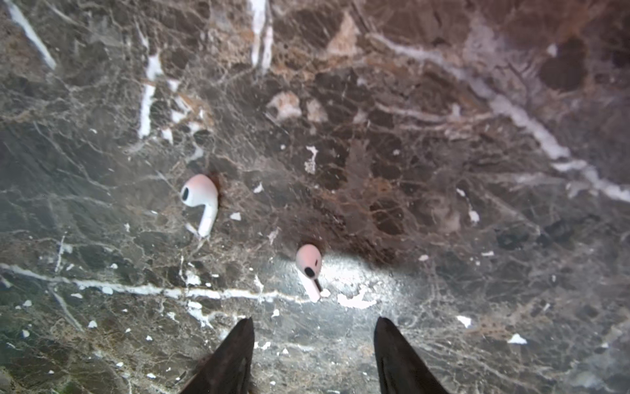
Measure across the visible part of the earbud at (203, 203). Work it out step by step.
True size: about 2.6 cm
Endpoints: (191, 178), (213, 222)
Size in pixels = sqrt((213 - 191)^2 + (222 - 178)^2) = 49 px
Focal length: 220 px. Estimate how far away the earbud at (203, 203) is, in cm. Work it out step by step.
Distance = focal length * true size / size in pixels = 220 * 2.6 / 49 = 11.7 cm
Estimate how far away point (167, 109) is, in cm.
11.1
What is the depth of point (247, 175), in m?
0.11
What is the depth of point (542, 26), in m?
0.08
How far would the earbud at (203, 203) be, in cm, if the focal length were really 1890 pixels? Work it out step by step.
Distance = focal length * true size / size in pixels = 1890 * 2.6 / 49 = 100.3 cm
